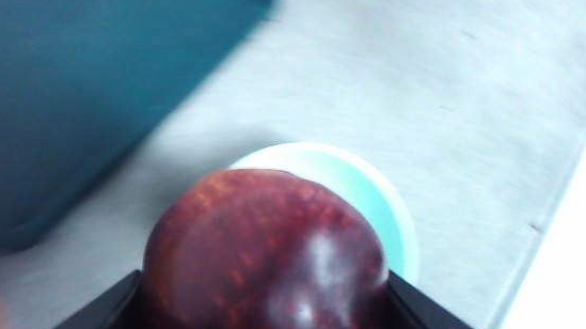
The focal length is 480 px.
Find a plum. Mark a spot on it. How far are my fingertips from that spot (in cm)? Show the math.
Where the fingertips would meet: at (266, 281), depth ≈ 12.3 cm
Plum: at (265, 298), depth ≈ 9.0 cm
Ahead = object depth - fingertip depth = 9.0 - 12.3 = -3.3 cm
Right of the fingertips ≈ 0.0 cm
Down from the fingertips ≈ -0.5 cm
Distance = √(ahead² + right² + down²) = √((-3.3)² + 0.0² + (-0.5)²) = 3.3 cm
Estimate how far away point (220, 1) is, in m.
0.362
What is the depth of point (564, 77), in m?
0.404
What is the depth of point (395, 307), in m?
0.103
